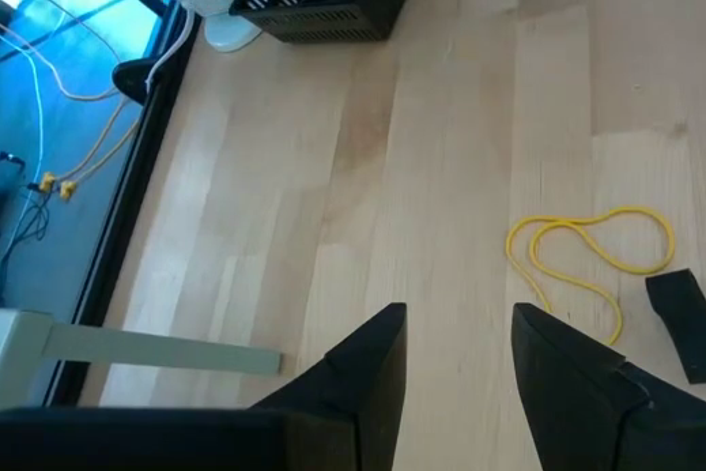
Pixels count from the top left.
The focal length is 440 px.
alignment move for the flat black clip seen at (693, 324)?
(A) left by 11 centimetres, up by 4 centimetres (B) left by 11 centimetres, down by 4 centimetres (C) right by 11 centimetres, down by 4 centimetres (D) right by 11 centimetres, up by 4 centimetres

(C)

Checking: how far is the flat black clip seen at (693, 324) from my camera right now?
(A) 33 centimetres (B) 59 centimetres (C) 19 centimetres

(C)

